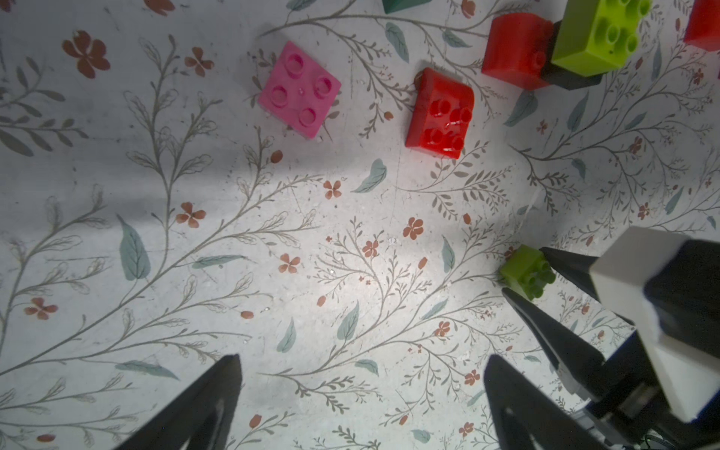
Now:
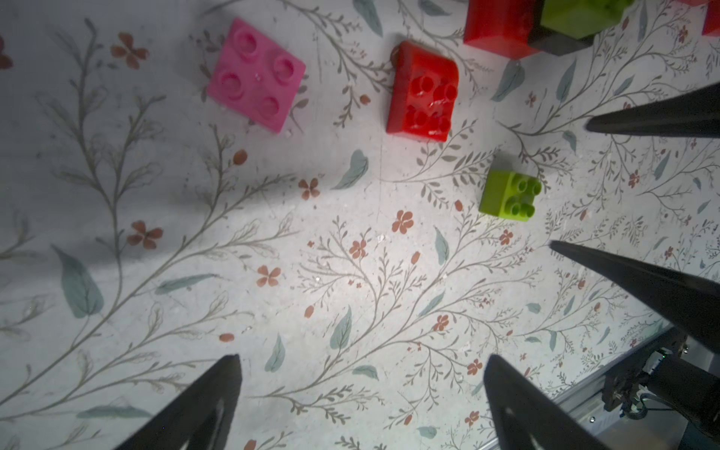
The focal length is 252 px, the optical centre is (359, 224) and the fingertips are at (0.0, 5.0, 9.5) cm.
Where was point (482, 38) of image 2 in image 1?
[498, 69]
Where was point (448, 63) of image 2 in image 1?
[465, 90]
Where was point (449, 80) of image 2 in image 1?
[466, 104]
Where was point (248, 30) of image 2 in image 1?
[297, 52]
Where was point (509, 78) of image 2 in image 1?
[522, 106]
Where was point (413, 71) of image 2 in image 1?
[433, 94]
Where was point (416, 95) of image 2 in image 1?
[434, 115]
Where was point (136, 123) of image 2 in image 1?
[196, 120]
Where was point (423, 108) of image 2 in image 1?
[440, 127]
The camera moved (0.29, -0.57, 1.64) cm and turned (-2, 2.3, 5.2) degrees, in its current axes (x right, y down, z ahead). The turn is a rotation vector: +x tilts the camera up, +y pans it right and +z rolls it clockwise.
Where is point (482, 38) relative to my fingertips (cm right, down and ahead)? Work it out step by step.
Match in image 1: (498, 69)
Lens distortion: small
Without the rotation = (498, 69) rotated by (2, -2.3, -5.2) degrees = (473, 48)
Parallax in y = 48 - 38 = 10 px
Pixels from centre = 48 - 224 = -176 px
Depth = (focal length · move down - pixels from centre · move ahead) / parallax = (252 · (-0.57) - (-176) · 1.64) / 10 = (-143.64 - (-288.64)) / 10 = 145 / 10 = 14.5 cm
Right of the camera ≈ 7.1 cm
Down from the camera ≈ -10.1 cm
From the fingertips = (right, down, depth) - fingertips = (7.1, -10.1, 14.5) - (0.0, 5.0, 9.5) = (7.1, -15.1, 5.0) cm
Between the fingers? no
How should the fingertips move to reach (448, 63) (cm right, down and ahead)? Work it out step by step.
Match in image 1: (465, 90)
Lens distortion: small
Without the rotation = (465, 90) rotated by (2, -2.3, -5.2) degrees = (442, 72)
Parallax in y = 72 - 63 = 9 px, too small to triangulate
Depth by eye ≈ 14.0 cm
Right of the camera ≈ 5.0 cm
Down from the camera ≈ -8.4 cm
From the fingertips = (right, down, depth) - fingertips = (5.0, -8.4, 14.0) - (0.0, 5.0, 9.5) = (5.0, -13.4, 4.5) cm
Between the fingers? no
